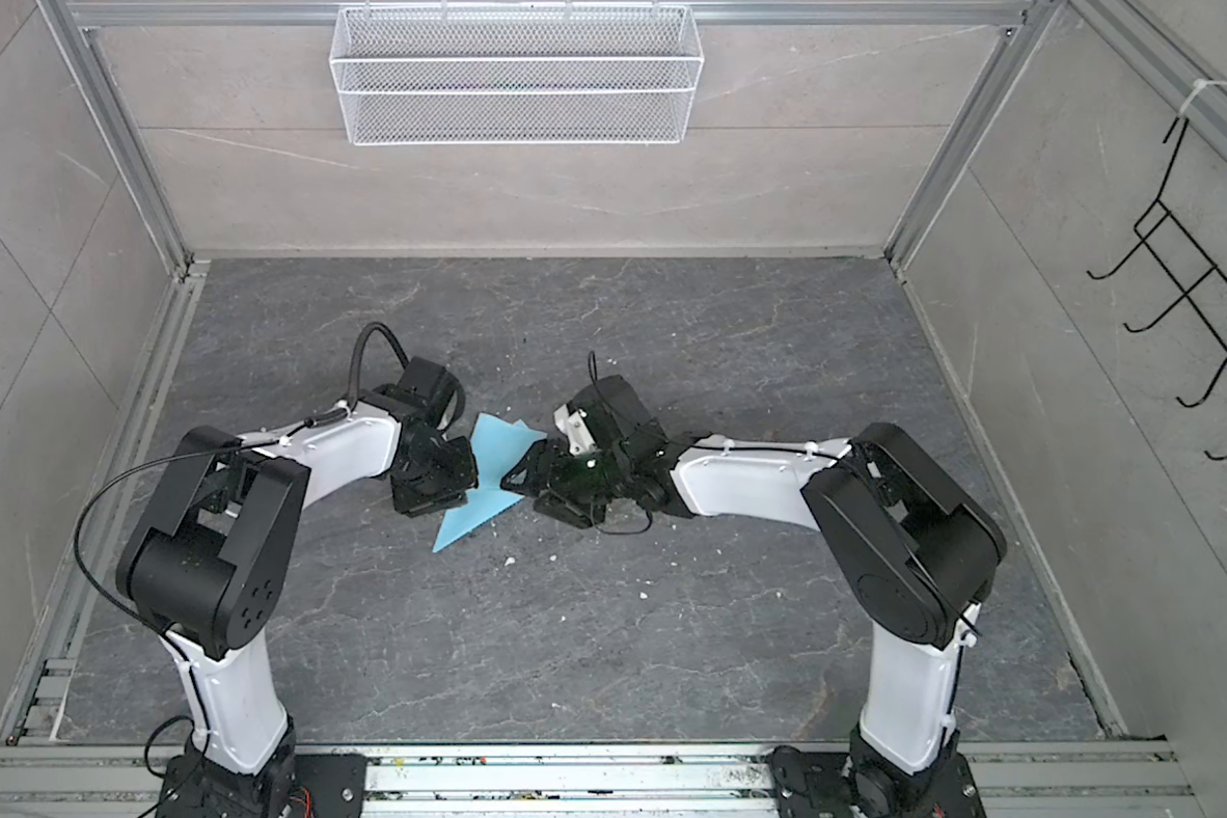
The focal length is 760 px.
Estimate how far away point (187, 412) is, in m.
1.046
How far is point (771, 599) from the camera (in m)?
0.879
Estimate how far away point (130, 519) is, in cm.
94.8
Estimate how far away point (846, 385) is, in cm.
107.7
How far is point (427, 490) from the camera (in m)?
0.842
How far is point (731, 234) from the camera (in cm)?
125.8
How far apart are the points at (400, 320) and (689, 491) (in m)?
0.588
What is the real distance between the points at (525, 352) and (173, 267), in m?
0.616
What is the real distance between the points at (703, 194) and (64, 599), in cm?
104.1
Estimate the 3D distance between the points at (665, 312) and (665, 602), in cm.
44.8
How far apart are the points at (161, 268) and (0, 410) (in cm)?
44.7
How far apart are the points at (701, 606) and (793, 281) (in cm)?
56.5
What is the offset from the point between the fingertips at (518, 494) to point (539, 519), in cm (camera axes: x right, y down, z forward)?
2.6, 3.2, 0.6
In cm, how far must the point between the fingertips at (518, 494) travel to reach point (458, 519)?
8.1
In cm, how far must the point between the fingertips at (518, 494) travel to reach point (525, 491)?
9.0
